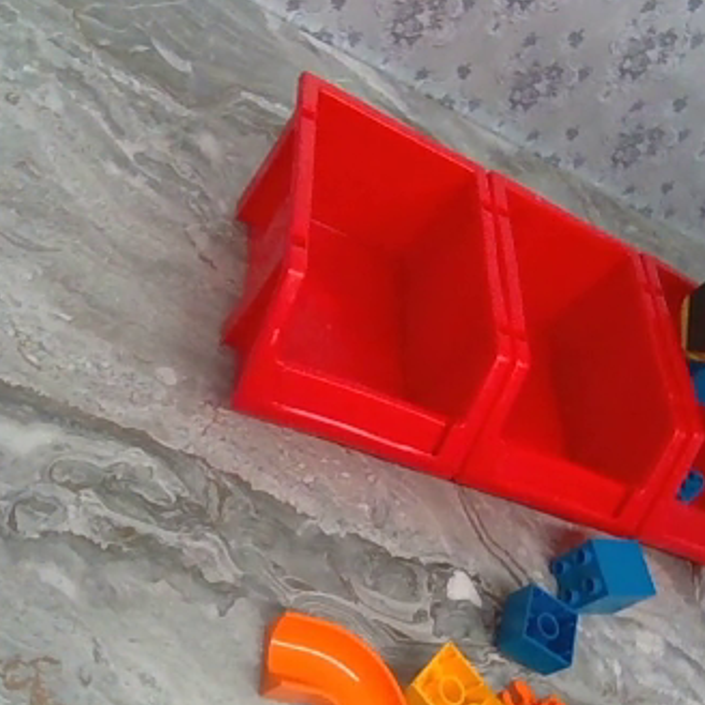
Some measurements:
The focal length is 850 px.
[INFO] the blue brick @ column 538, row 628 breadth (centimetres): 3.8
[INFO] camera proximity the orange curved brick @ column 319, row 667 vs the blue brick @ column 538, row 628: orange curved brick
